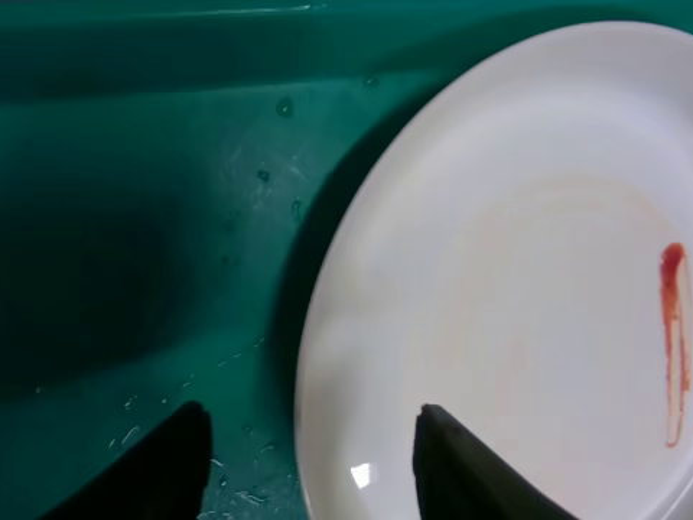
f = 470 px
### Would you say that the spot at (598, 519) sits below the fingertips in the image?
yes

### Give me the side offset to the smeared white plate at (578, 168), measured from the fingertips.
3.3 inches right

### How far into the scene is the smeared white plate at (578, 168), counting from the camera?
5.7 inches

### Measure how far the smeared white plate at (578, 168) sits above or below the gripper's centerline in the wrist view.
1.4 inches up

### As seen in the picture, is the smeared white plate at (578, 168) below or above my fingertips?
above

